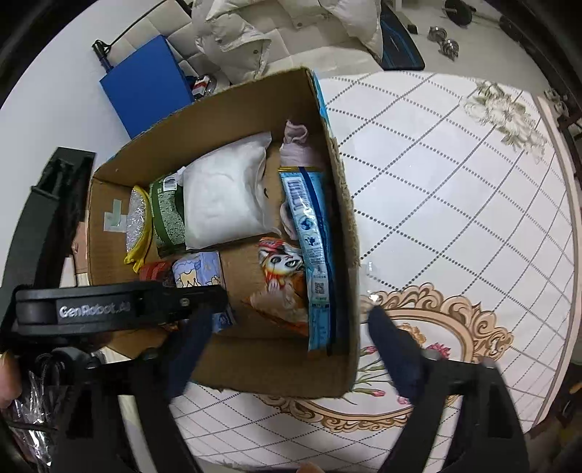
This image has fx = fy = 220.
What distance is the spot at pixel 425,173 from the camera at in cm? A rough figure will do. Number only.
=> 21
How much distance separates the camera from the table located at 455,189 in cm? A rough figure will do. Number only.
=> 20
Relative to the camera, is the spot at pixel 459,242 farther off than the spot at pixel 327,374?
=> yes
